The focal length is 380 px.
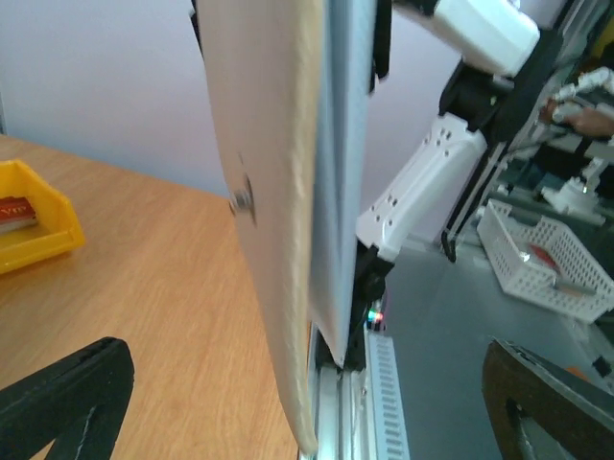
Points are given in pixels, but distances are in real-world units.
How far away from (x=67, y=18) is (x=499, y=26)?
0.718 meters

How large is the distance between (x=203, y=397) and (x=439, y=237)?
619mm

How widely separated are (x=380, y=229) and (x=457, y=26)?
240mm

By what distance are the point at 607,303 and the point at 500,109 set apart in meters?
0.556

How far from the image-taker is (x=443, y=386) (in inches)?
20.87

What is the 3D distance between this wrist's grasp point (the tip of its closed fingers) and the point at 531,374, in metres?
0.050

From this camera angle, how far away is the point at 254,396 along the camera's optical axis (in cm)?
44.5

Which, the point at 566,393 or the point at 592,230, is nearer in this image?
the point at 566,393

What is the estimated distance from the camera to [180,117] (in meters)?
0.748

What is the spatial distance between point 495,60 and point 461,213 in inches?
18.32

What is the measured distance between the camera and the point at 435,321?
25.20 inches

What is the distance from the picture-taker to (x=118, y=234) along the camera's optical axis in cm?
61.3

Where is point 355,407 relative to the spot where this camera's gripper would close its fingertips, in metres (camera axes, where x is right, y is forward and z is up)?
(0.063, 0.369, -0.191)

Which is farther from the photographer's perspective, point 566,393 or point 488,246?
point 488,246

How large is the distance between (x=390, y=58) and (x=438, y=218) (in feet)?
1.172

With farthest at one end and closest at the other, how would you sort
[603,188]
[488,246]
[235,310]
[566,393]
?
[603,188] > [488,246] > [235,310] > [566,393]

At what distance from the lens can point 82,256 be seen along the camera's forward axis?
55.3 centimetres

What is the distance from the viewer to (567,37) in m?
0.600

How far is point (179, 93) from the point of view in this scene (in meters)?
0.724

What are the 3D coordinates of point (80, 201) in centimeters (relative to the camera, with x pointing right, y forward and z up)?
(-39.5, 65.7, 4.5)

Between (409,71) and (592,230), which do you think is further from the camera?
(592,230)

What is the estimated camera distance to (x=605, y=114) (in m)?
0.565

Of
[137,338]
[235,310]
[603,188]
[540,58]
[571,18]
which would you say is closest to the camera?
[540,58]

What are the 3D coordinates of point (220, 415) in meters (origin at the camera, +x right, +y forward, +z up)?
(-0.094, 0.416, -0.210)

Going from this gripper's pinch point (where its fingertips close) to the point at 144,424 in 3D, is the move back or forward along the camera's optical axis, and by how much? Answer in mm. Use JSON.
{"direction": "forward", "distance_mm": 291}

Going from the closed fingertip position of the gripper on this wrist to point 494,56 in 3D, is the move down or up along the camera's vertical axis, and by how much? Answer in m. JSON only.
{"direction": "up", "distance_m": 0.206}

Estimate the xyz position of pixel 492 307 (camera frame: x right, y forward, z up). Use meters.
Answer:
(0.362, 0.716, -0.153)
